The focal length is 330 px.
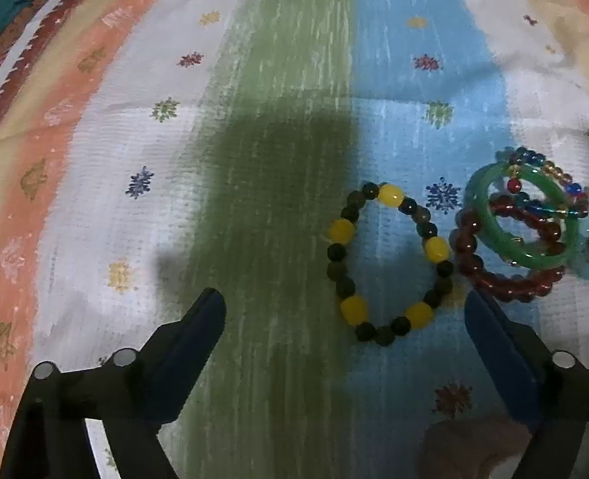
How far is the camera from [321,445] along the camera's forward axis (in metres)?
0.139

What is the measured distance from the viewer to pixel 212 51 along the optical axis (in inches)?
9.05

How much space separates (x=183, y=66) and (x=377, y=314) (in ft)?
0.752

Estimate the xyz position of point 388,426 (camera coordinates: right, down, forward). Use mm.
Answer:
(43, 96, 142)

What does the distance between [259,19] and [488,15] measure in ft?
0.742

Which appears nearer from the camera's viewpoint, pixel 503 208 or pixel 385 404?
pixel 385 404

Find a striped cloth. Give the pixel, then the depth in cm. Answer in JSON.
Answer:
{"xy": [287, 78], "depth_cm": 21.3}

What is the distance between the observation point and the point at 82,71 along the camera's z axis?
0.805 feet

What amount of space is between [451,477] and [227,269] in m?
0.167

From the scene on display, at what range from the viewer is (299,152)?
0.191 meters

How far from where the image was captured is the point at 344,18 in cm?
23.2

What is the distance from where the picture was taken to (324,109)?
20.1 centimetres

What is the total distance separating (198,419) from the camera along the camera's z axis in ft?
0.482

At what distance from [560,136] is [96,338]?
344 mm

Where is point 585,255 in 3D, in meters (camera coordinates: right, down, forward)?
(0.186, 0.017, 0.150)

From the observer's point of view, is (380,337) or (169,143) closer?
(380,337)

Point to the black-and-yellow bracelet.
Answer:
[389, 261]

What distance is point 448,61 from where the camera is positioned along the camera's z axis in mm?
207
